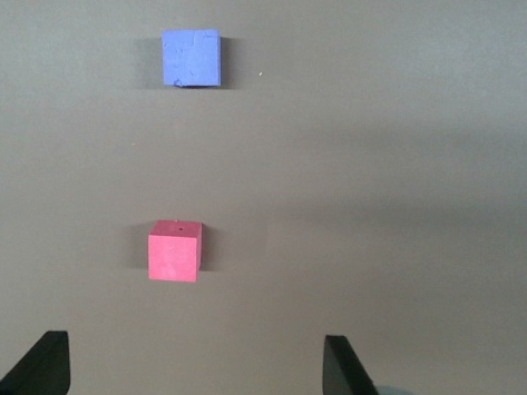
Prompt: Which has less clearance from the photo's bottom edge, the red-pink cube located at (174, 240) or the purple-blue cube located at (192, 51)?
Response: The red-pink cube

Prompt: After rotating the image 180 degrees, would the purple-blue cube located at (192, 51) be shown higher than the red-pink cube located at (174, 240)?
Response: No

